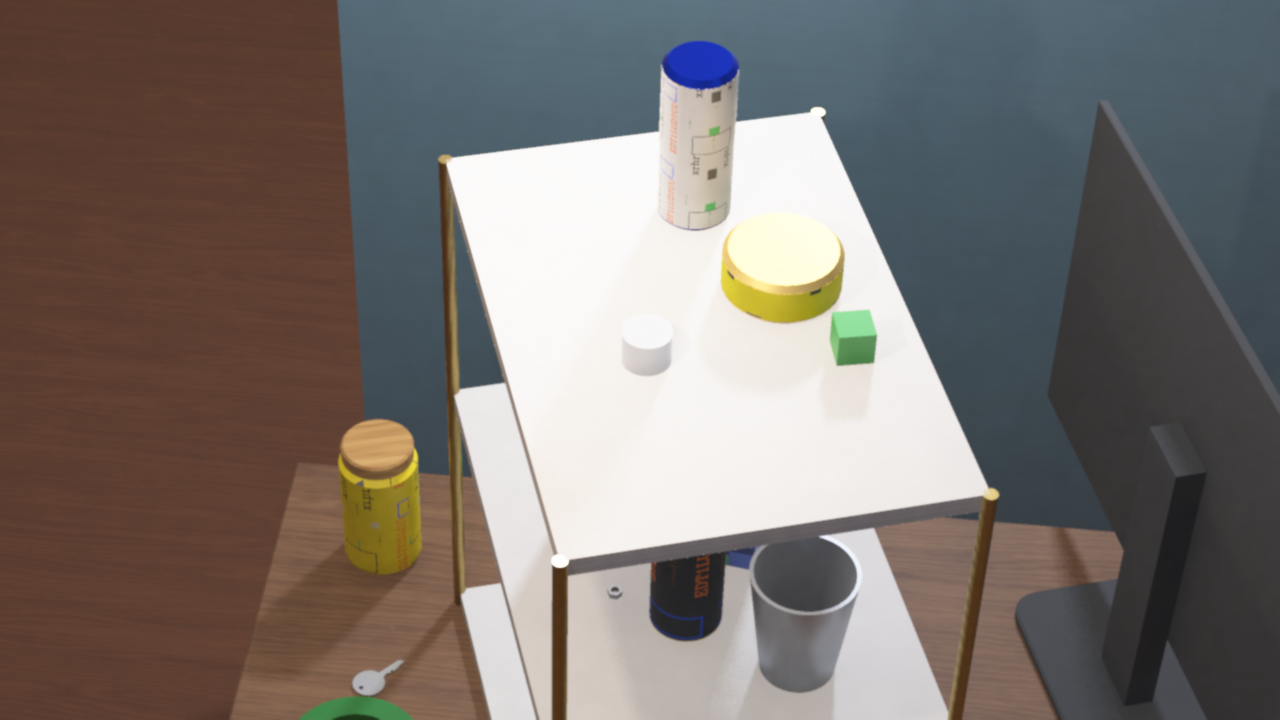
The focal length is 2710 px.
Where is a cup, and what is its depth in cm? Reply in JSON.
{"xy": [803, 587], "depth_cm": 193.3}
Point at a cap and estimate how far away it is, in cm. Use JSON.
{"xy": [646, 345], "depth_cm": 180.2}
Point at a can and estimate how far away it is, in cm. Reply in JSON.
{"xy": [697, 135], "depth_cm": 186.5}
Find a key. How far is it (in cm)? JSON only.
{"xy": [373, 680], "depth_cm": 224.3}
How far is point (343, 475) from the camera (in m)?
2.264
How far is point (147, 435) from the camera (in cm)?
342.0
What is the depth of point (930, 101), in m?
2.516
